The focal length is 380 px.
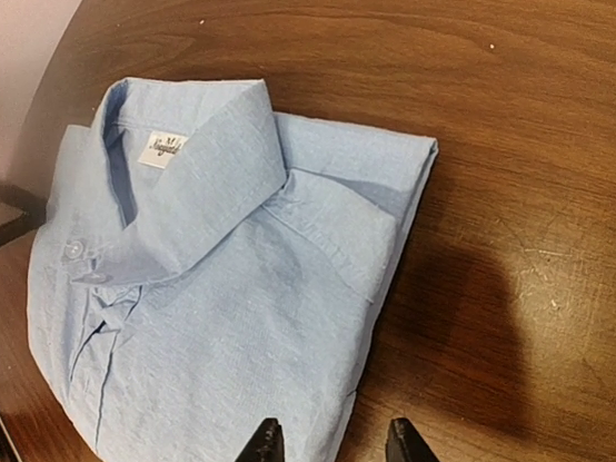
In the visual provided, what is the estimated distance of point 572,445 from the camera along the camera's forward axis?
9.7cm

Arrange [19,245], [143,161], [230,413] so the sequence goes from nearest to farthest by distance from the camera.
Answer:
1. [230,413]
2. [143,161]
3. [19,245]

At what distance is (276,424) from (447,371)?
0.07m

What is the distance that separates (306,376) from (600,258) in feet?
0.39

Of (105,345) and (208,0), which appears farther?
(208,0)

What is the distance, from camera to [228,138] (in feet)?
0.51

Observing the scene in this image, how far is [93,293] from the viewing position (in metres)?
0.20

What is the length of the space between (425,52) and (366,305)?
4.61 inches

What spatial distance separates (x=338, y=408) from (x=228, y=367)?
0.166ft

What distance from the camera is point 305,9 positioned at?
0.20 m

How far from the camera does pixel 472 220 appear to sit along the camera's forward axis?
0.440ft

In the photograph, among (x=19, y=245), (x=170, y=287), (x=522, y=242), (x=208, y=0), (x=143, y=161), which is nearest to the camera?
(x=522, y=242)

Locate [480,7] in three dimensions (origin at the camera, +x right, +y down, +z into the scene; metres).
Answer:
(0.082, -0.108, 0.146)

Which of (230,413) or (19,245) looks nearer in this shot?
(230,413)

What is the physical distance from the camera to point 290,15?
0.20 meters

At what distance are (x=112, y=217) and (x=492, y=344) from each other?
0.648 ft

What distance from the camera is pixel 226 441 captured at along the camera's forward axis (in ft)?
0.47

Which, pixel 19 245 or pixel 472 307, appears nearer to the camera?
pixel 472 307

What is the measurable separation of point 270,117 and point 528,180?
0.359 feet

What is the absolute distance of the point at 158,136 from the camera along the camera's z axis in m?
0.19

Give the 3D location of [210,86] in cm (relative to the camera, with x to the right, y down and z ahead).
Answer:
(-4.9, -7.2, 17.5)

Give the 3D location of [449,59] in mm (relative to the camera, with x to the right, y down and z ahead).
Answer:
(63, -78, 150)

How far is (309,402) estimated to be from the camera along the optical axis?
13.1 cm
